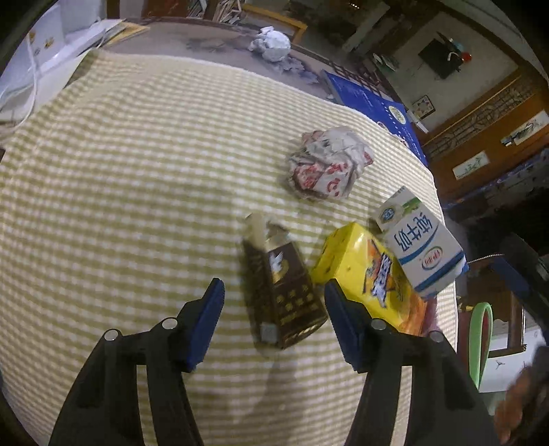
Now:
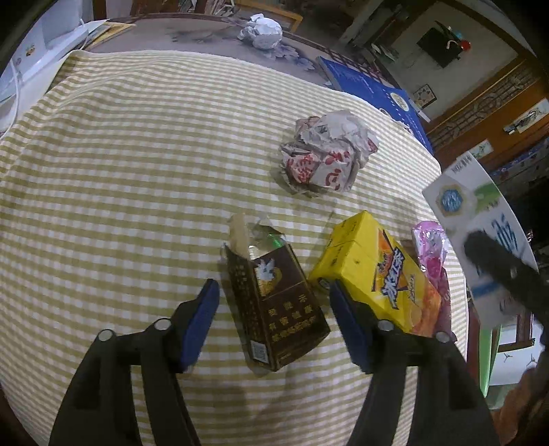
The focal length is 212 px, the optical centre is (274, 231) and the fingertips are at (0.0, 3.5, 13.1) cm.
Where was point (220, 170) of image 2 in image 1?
[234, 174]
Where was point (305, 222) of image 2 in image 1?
[307, 224]
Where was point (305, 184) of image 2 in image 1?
[309, 190]
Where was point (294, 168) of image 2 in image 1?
[300, 176]
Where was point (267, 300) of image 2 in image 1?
[276, 288]
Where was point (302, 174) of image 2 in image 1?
[307, 182]
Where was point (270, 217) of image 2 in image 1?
[278, 218]
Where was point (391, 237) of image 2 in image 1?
[379, 244]
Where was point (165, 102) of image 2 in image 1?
[182, 108]
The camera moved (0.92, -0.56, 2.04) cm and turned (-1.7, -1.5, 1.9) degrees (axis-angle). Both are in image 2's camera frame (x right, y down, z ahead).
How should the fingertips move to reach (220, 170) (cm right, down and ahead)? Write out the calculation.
Same point in image 1: (234, 174)
Lens distortion: too large to triangulate
Depth by eye ≈ 14.6 cm
Right of the camera ≈ -3.9 cm
Down from the camera ≈ -4.4 cm
From the fingertips = (right, down, depth) − fingertips = (-3.9, -4.4, 14.6) − (0.0, 3.5, 13.1) = (-3.9, -7.9, 1.5) cm
Would closing now pinch that exact spot? no
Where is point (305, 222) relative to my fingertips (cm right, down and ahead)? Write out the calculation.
Same point in image 1: (307, 224)
Lens distortion: small
Corrected for the turn = (307, 224) rotated by (1.7, 1.5, -1.9) degrees = (312, 216)
Shift in x = 312 − 305 = 7 px, too small to triangulate
Depth by eye ≈ 15.9 cm
Right of the camera = (x − centre x) × depth / focal length = (305 − 274) × 15.9 / 212 = 2.3 cm
Down from the camera = (y − centre y) × depth / focal length = (222 − 231) × 15.9 / 212 = -0.7 cm
From the fingertips = (right, down, depth) − fingertips = (2.3, -0.7, 15.9) − (0.0, 3.5, 13.1) = (2.3, -4.2, 2.8) cm
Would closing now pinch that exact spot? no
